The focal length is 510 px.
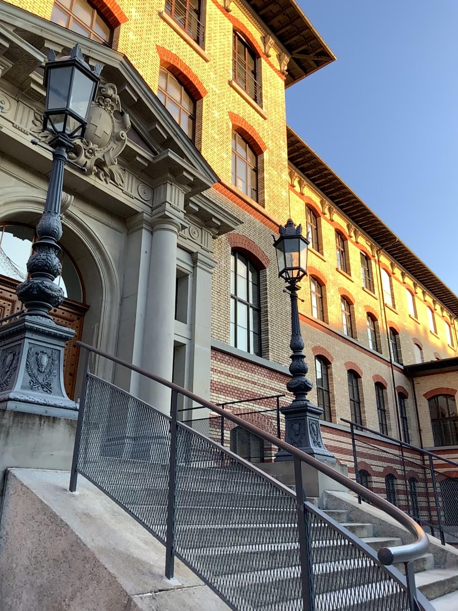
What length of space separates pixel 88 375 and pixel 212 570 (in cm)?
174

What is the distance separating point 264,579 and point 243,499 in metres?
0.35

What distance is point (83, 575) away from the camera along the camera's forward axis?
264 cm

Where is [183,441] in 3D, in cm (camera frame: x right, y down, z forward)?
(-24, 78, 279)

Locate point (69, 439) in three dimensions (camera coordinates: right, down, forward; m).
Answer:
(-1.19, 1.05, 3.81)

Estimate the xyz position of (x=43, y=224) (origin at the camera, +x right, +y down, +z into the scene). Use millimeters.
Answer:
(-1676, -676, 4590)

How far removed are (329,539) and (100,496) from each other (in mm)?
1896

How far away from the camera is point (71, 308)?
14.7ft

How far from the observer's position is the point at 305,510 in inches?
80.4

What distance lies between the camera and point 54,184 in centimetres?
475

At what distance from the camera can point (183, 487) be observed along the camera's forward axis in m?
2.72

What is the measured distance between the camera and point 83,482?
346cm

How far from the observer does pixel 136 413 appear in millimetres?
3174

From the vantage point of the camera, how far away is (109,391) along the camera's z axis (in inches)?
137

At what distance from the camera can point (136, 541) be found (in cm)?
285
